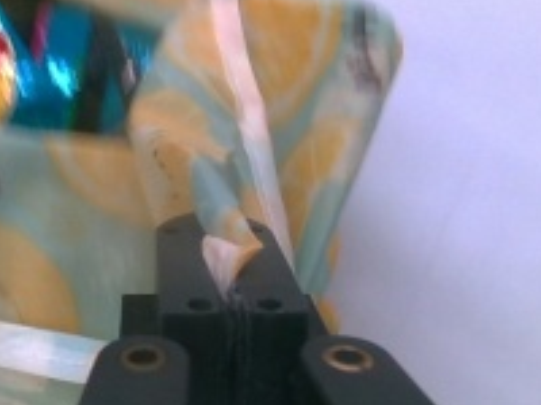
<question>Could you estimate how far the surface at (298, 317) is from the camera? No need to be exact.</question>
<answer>The depth is 8 cm.</answer>
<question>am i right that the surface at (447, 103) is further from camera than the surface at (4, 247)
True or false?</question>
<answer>True.</answer>
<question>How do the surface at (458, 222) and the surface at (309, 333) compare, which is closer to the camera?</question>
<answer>It's the surface at (309, 333).</answer>
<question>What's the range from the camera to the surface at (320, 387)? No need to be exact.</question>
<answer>About 7 cm from the camera.</answer>
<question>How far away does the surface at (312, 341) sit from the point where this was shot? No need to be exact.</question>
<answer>It's 8 cm away.</answer>
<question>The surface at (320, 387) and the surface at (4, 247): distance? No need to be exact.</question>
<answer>9 cm</answer>
